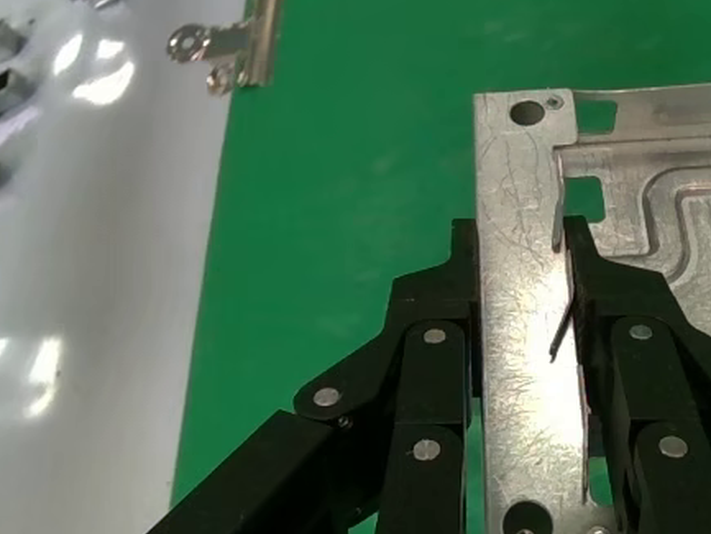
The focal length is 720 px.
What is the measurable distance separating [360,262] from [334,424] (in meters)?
0.19

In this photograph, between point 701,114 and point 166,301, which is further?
point 166,301

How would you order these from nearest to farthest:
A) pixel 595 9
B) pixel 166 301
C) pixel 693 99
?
pixel 693 99 → pixel 595 9 → pixel 166 301

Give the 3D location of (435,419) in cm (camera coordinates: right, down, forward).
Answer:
(1.2, 2.2, 10.5)

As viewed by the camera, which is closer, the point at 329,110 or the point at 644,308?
the point at 644,308

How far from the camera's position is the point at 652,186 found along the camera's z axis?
19.7 centimetres

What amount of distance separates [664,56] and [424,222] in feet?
0.39

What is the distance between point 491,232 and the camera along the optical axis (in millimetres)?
155

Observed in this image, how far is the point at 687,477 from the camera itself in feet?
0.29

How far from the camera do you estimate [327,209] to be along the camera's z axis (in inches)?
12.49

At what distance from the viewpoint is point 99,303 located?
513 mm

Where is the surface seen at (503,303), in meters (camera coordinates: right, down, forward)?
(0.031, 0.007, 0.146)

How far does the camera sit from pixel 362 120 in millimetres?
328

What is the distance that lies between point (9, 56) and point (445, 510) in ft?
2.41

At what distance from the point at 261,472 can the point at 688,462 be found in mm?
57

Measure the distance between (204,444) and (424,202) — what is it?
13.1cm

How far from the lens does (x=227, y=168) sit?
0.35 m

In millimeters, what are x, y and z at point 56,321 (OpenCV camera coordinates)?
(-199, 36, 526)

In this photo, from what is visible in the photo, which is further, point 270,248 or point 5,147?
point 5,147

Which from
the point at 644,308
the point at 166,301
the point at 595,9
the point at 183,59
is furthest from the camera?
the point at 166,301

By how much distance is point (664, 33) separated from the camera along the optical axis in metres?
0.27

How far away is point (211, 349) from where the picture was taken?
0.32 meters

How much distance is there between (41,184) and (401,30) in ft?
1.24
